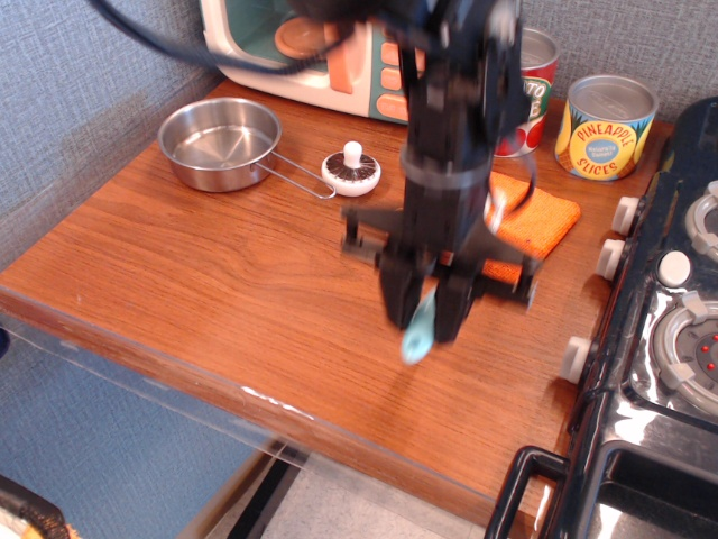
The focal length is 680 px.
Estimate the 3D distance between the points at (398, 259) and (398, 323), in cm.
4.4
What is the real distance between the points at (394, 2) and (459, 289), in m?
0.169
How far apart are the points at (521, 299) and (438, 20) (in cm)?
15.2
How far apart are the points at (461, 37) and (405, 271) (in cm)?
13.6
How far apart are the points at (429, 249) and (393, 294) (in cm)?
4.0
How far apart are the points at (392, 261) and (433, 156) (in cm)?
6.8
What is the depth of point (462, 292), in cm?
33.5
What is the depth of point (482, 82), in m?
0.260
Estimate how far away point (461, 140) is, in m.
0.284
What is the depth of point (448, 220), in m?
0.315
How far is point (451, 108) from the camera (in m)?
0.276
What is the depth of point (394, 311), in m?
0.367
